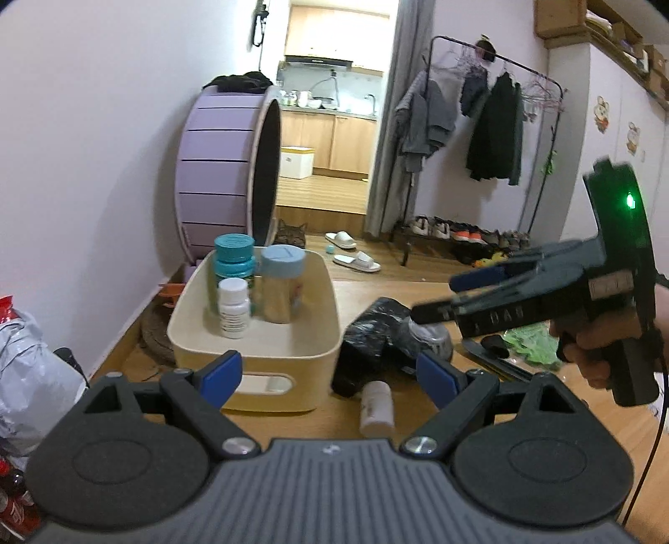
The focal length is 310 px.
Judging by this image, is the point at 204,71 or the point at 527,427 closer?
the point at 527,427

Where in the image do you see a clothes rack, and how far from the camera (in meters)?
(534, 71), 1.431 meters

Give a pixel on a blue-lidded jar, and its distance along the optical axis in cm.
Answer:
(282, 285), 33.6 cm

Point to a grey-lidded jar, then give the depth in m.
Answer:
(433, 335), 0.283 m

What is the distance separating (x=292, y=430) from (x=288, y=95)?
12.536 ft

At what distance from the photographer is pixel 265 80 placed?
1.20 meters

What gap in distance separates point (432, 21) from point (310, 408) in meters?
2.32

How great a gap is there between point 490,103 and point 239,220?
1.61 metres

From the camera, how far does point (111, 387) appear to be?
7.6 centimetres

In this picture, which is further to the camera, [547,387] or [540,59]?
[540,59]

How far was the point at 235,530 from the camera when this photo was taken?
3.8 centimetres

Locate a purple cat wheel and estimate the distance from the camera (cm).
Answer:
[226, 168], 94.4 cm

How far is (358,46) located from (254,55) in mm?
1749

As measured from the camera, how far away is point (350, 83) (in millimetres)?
3417

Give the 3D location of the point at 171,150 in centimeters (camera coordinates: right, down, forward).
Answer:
(-65.4, -53.0, 107.6)

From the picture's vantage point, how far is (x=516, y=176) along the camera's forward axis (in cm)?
154.2

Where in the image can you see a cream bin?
(259, 352)

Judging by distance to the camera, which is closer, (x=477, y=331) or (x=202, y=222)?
(x=477, y=331)

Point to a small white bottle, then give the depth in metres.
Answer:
(233,308), 0.306 metres

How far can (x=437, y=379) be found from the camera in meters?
0.11

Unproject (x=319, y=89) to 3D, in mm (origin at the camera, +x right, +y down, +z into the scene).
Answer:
(-155, -2405, 3409)

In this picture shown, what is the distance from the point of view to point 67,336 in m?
0.58

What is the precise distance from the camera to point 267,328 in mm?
348
